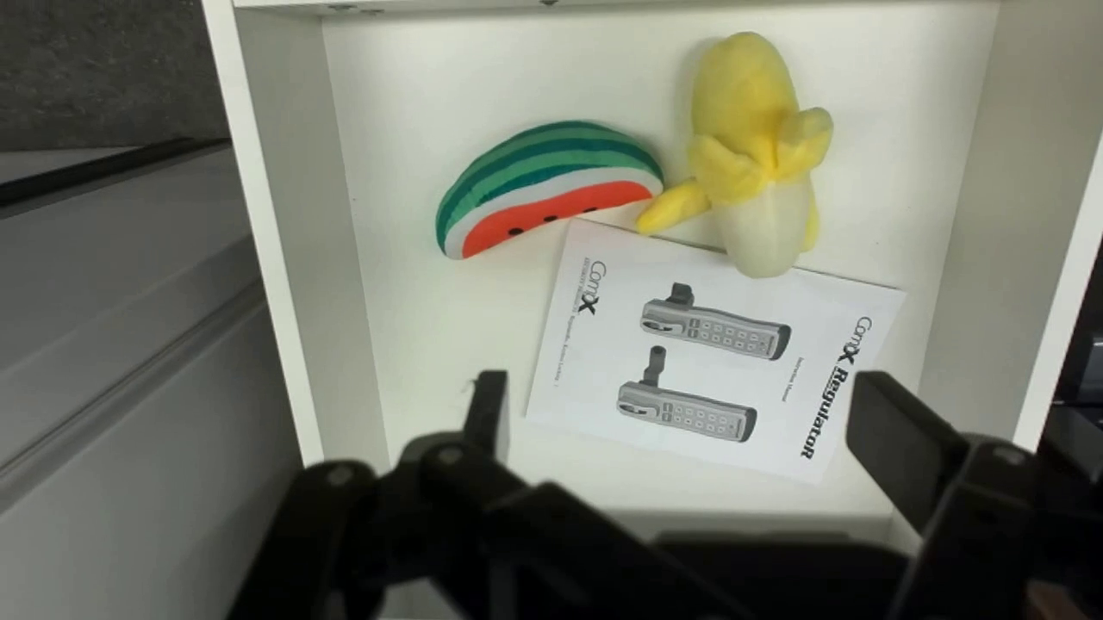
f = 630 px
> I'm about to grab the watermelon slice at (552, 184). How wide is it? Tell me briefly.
It measures about 5.3 cm.
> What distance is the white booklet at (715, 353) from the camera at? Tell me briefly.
It's about 41.8 cm away.
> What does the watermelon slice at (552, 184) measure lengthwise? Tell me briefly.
around 12.1 cm
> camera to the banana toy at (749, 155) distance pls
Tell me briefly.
31.8 cm, roughly.
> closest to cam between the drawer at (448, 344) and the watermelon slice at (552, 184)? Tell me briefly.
the watermelon slice
